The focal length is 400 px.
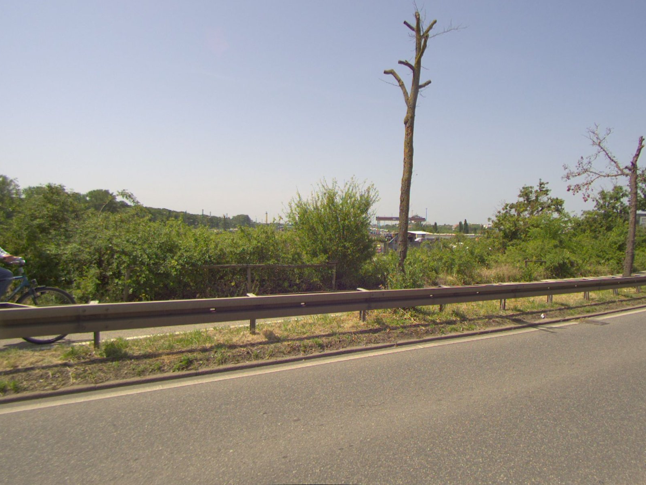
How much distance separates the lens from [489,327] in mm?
7479

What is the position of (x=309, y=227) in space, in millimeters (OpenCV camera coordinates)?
(-377, -383, 10666)

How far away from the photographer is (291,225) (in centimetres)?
1077

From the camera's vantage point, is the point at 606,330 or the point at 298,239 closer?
the point at 606,330

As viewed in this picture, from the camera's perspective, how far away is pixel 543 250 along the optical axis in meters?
19.0

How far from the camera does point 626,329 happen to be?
25.7ft

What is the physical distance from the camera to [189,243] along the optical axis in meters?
8.26

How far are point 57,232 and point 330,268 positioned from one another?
5991 millimetres

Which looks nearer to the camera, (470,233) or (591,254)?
(470,233)

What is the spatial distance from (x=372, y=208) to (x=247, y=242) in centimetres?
428

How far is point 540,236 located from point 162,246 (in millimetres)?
21272

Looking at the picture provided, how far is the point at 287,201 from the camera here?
37.1 feet

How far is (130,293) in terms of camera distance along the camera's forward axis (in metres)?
7.66

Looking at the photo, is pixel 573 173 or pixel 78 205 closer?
pixel 78 205

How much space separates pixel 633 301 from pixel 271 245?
10334 mm

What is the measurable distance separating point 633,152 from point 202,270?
15.2 meters

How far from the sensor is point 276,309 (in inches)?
219

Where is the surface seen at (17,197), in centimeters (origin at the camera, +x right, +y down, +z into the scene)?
(-585, -82, 752)

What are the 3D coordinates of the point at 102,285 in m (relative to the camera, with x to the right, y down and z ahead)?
(-4.36, 0.81, 7.80)

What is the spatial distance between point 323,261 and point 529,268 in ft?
34.3

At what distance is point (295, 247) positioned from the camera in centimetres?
1109

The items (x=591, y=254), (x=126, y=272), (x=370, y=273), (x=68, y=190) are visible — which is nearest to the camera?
(x=126, y=272)

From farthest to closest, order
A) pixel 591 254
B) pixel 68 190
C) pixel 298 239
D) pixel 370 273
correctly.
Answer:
pixel 591 254
pixel 370 273
pixel 298 239
pixel 68 190
